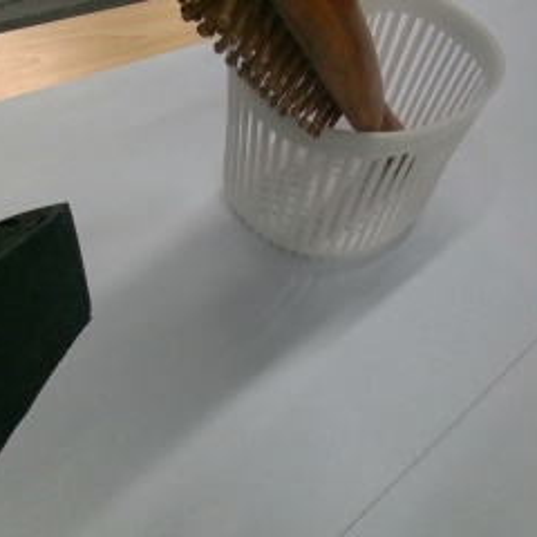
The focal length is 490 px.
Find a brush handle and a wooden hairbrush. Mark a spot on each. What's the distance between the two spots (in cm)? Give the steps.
Brush handle: at (325, 23), depth: about 13.7 cm
Wooden hairbrush: at (296, 43), depth: about 14.9 cm
Difference in the image plane: about 0.8 cm
Depth difference = 14.9 - 13.7 = 1.2 cm
Total distance = sqrt(difference in the image plane^2 + depth difference^2) = sqrt(0.8^2 + 1.2^2) = 1.4 cm
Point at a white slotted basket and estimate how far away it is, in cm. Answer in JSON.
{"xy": [330, 193], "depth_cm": 21.7}
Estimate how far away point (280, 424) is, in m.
0.21
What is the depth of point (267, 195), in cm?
23.1
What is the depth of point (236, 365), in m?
0.22
